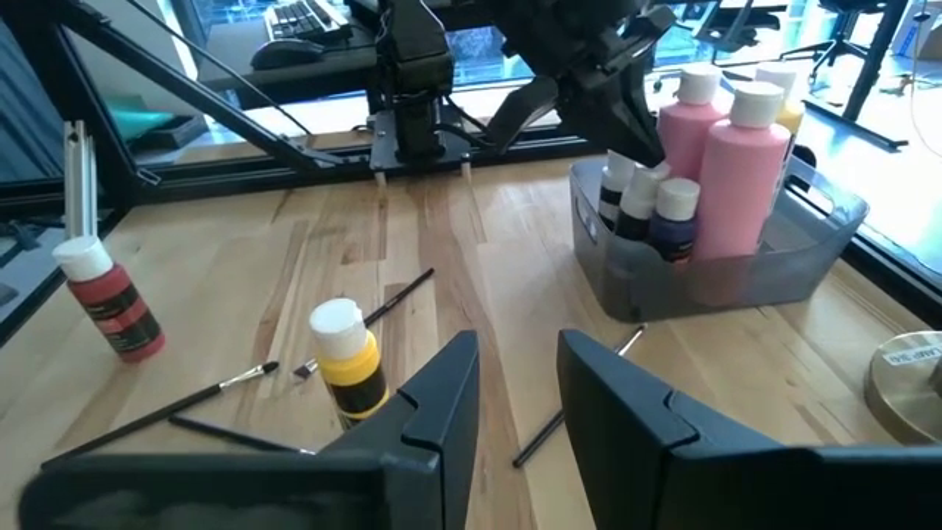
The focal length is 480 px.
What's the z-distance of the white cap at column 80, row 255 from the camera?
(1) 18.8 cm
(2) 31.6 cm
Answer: (2)
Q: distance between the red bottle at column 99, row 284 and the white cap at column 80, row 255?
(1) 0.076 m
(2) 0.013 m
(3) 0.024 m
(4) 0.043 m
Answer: (3)
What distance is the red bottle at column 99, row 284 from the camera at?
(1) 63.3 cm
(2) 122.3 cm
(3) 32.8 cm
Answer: (3)
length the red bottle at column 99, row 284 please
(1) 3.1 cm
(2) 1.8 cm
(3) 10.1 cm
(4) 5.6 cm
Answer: (3)
